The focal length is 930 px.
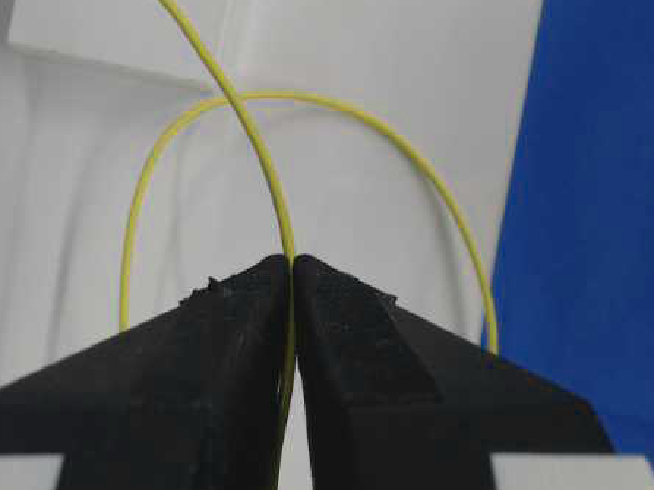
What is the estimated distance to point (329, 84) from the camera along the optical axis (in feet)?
0.90

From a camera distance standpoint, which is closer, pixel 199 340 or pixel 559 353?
pixel 199 340

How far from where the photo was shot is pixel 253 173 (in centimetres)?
27.2

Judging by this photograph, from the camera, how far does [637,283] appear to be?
287 mm

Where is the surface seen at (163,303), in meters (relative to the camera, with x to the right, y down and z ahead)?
(-0.047, 0.017, 0.267)

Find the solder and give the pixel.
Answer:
[209,62]

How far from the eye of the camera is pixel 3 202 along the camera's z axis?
26.2cm

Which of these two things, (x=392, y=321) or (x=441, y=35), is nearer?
(x=392, y=321)

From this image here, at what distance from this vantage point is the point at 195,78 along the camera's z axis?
249 millimetres

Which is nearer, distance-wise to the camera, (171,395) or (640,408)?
(171,395)

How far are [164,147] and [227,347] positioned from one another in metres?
0.18

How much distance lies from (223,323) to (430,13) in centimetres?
19.4

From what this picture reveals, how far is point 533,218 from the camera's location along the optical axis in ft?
0.94

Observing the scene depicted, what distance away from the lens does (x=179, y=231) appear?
0.27m

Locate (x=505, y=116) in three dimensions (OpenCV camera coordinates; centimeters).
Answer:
(5.4, -3.9, 28.3)

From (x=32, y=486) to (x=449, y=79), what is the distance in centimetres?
23.1

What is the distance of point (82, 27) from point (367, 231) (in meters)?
0.10

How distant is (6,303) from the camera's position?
262 mm
